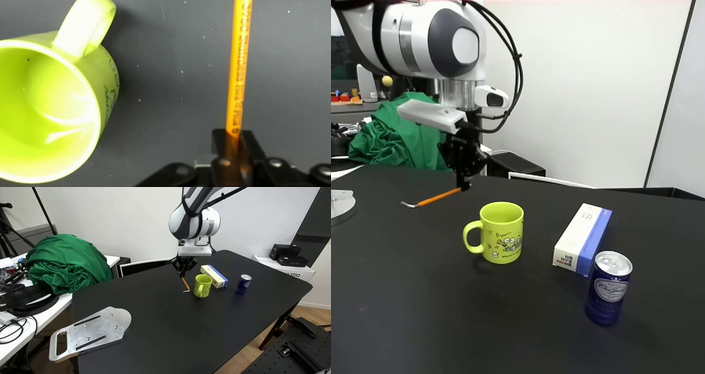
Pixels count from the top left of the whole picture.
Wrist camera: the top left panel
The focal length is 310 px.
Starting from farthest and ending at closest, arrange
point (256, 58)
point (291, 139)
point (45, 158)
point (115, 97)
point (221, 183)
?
point (291, 139)
point (256, 58)
point (115, 97)
point (45, 158)
point (221, 183)

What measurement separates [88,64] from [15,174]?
3.18 inches

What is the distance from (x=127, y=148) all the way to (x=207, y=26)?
0.431 ft

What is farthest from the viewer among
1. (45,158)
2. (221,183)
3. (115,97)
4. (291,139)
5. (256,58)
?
(291,139)

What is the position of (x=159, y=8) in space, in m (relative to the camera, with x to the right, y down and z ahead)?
(-0.005, -0.069, 0.253)

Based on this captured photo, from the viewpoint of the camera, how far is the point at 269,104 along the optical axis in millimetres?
277

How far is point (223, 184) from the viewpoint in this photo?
104 millimetres

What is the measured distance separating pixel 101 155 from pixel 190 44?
0.434 feet

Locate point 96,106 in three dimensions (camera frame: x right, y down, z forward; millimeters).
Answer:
(-39, 7, 176)

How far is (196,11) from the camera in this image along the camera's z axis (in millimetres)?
254

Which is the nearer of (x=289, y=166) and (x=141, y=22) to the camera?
(x=289, y=166)

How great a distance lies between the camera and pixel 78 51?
0.593ft

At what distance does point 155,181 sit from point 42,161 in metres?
0.120

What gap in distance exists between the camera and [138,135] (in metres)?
0.284

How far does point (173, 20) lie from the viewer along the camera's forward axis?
0.839 ft

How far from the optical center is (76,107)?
26.8 centimetres

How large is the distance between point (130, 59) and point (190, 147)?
0.325 ft

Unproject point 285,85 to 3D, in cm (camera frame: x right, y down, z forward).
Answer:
(10.8, -0.8, 27.2)

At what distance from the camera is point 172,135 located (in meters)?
0.284

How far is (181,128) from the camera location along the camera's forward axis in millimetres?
282

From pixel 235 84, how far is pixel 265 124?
0.150 metres

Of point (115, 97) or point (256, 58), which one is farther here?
point (256, 58)

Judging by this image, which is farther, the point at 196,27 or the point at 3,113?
the point at 196,27
